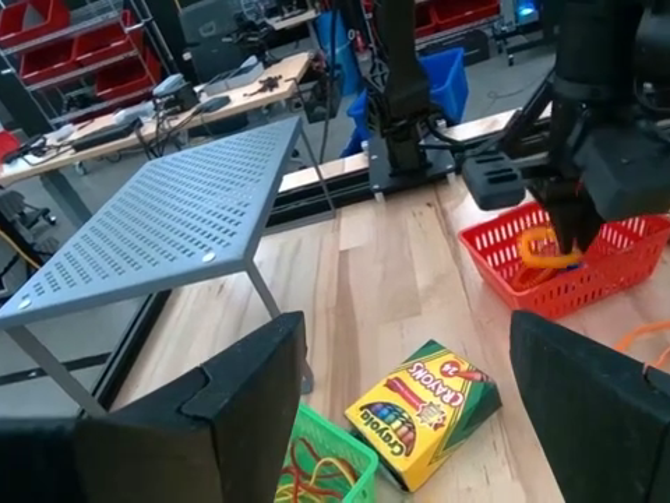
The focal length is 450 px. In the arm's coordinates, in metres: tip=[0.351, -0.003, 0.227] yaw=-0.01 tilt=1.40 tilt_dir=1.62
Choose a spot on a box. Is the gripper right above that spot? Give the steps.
Box: at (429, 404)
Going straight down, the gripper lands: below the image
Error right in the image ≈ -0.029 m
Error up in the image ≈ 0.149 m
Image right, in the arm's axes = (cos(yaw), sin(yaw)) = (cos(-0.01), sin(-0.01)) = (1.000, -0.010)
Image up, in the arm's axes = (-sin(yaw), cos(yaw)) = (0.010, 1.000)
Move = error right × image right + error up × image up = -0.029 × (1.000, -0.010) + 0.149 × (0.010, 1.000) = (-0.028, 0.149) m
Goal = tip + move = (0.351, -0.003) + (-0.028, 0.149) = (0.323, 0.146) m
Distance to move = √((-0.028)² + 0.149²) = 0.152 m
Lined up (within 0.02 m)? 0.152 ≥ 0.02, so no
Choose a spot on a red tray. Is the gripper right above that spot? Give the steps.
Red tray: at (621, 259)
Going straight down, the gripper lands: below the image
Error right in the image ≈ 0.149 m
Error up in the image ≈ 0.231 m
Image right, in the arm's axes = (cos(yaw), sin(yaw)) = (cos(-0.01), sin(-0.01)) = (1.000, -0.010)
Image up, in the arm's axes = (-sin(yaw), cos(yaw)) = (0.010, 1.000)
Move = error right × image right + error up × image up = 0.149 × (1.000, -0.010) + 0.231 × (0.010, 1.000) = (0.151, 0.230) m
Goal = tip + move = (0.351, -0.003) + (0.151, 0.230) = (0.502, 0.227) m
Distance to move = √(0.151² + 0.230²) = 0.275 m
Lined up (within 0.02 m)? 0.275 ≥ 0.02, so no
